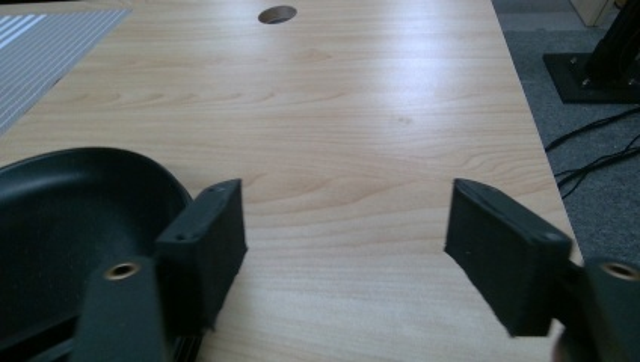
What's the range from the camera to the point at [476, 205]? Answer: 8.6 centimetres.
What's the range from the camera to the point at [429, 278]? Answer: 18.3 centimetres.
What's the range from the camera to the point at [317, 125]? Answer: 27.2 centimetres.
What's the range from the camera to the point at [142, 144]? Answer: 28.6 centimetres.
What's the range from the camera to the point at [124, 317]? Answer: 5.5 centimetres.
